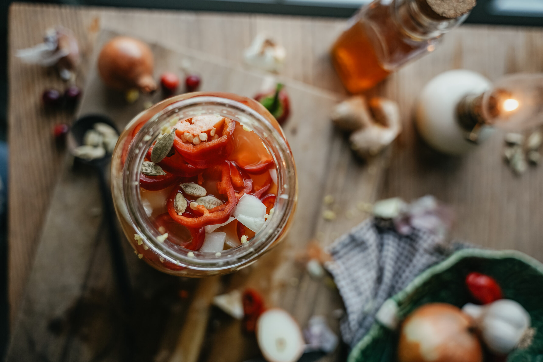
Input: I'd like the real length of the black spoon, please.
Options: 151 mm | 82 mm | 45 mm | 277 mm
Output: 151 mm
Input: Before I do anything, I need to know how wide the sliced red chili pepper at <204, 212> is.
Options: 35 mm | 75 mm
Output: 35 mm
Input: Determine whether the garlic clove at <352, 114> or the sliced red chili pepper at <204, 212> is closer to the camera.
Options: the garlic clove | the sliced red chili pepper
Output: the sliced red chili pepper
